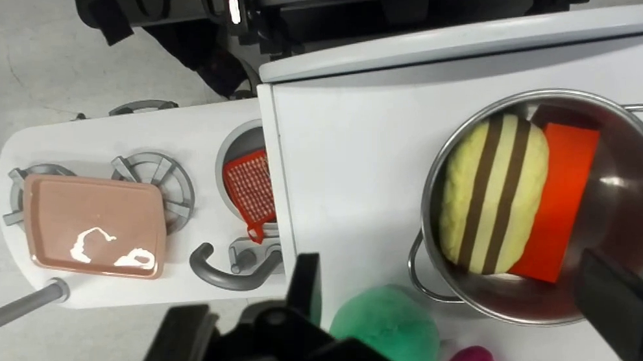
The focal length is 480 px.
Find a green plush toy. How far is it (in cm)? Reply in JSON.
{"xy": [386, 330], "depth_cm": 26.8}
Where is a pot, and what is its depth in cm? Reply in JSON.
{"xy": [639, 199], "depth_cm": 25.8}
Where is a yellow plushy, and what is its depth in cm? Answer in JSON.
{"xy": [493, 193], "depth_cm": 24.8}
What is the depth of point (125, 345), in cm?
134.5
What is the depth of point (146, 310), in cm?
131.1
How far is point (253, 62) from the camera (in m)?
1.13
